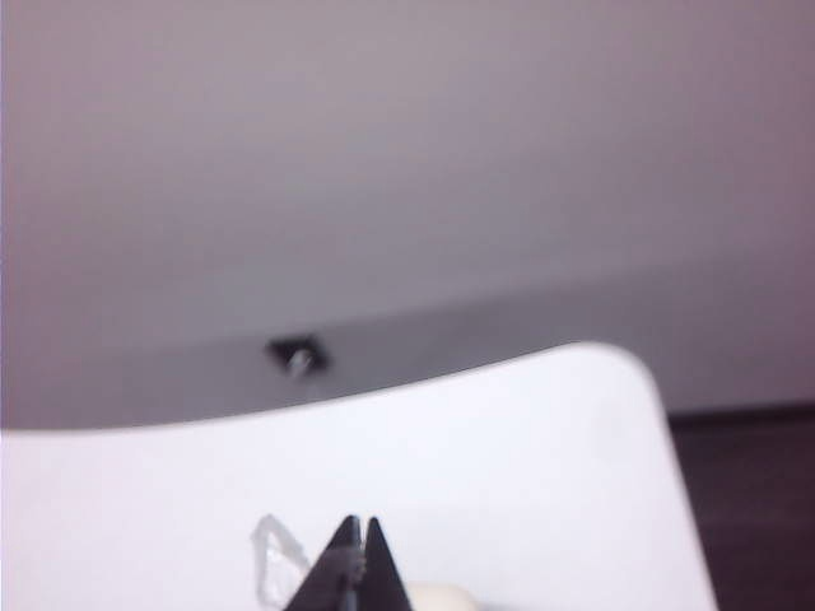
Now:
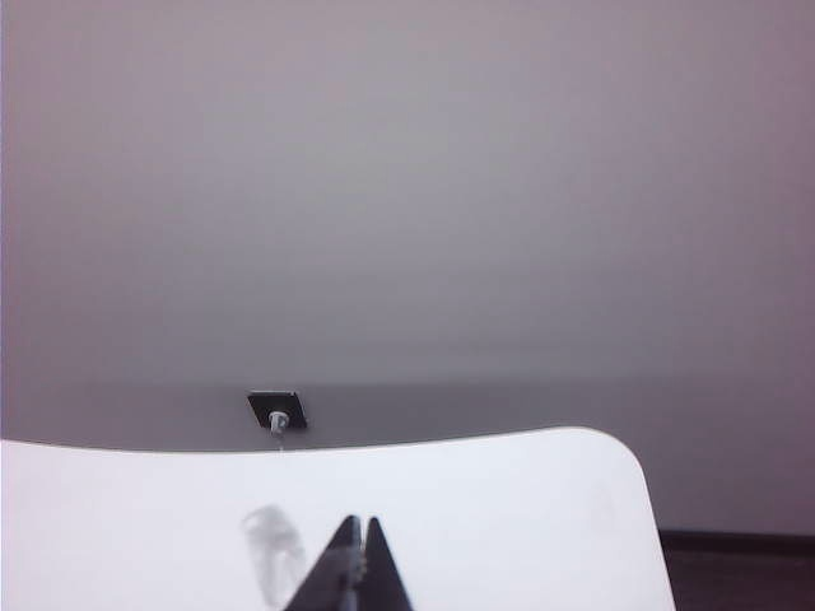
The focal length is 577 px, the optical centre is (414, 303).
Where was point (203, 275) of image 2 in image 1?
[189, 232]
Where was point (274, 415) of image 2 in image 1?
[298, 354]
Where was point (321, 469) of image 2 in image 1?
[320, 424]
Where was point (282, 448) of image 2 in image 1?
[311, 387]
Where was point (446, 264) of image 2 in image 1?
[434, 179]
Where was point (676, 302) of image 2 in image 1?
[692, 177]
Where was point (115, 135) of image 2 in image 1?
[60, 102]
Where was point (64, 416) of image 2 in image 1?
[101, 387]
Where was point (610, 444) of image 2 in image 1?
[618, 360]
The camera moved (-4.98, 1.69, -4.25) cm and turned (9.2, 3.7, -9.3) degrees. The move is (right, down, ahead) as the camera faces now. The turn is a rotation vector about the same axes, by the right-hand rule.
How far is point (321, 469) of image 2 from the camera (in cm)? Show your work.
Same point in image 1: (320, 424)
Lens distortion: small
Corrected for the turn = (320, 424) rotated by (-9.2, -3.7, 9.3) degrees = (249, 506)
Disparity in x = 249 - 321 = -72 px
Pixels from centre = 249 - 414 = -165 px
Depth = (focal length * move right - pixels from centre * move ahead) / disparity = (577 * (-4.98) - (-165) * (-4.25)) / (-72) = (-2873.46 - 701.25) / (-72) = -3574.71 / (-72) = 49.6 cm
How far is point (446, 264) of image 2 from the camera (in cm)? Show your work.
Same point in image 1: (434, 179)
Lens distortion: small
Corrected for the turn = (434, 179) rotated by (-9.2, -3.7, 9.3) degrees = (409, 275)
Disparity in x = 409 - 446 = -37 px
Pixels from centre = 409 - 414 = -5 px
Depth = (focal length * move right - pixels from centre * move ahead) / disparity = (577 * (-4.98) - (-5) * (-4.25)) / (-37) = (-2873.46 - 21.25) / (-37) = -2894.71 / (-37) = 78.2 cm
